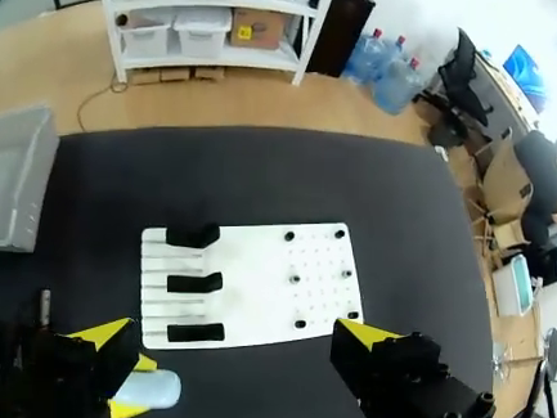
the spot at (333, 391) depth	30.6 cm.
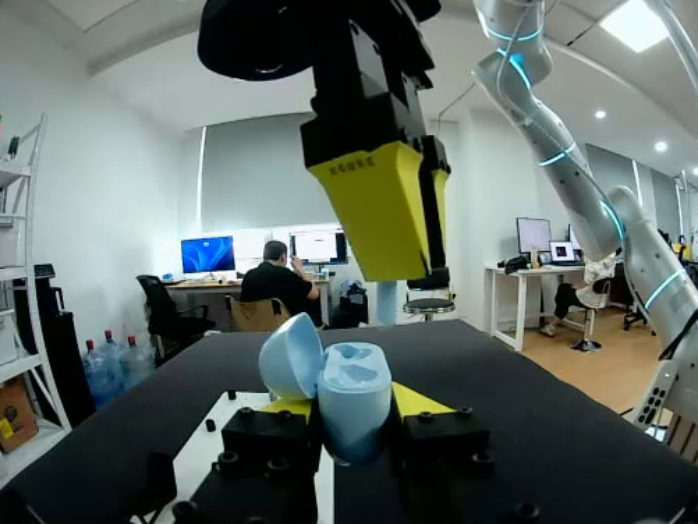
the spot at (277, 186) depth	280.4 cm.
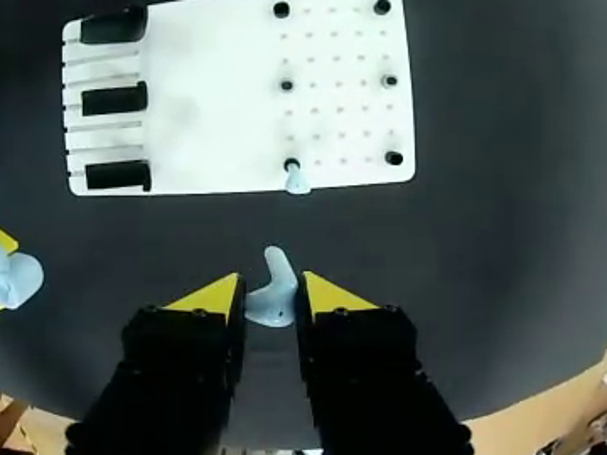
the spot at (279, 294) depth	11.2 cm.
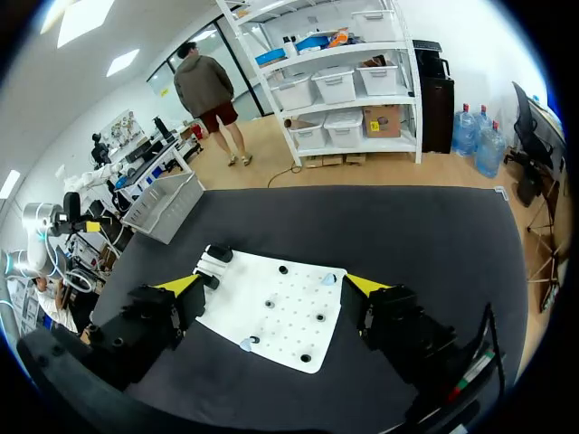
the spot at (317, 211) depth	36.4 cm.
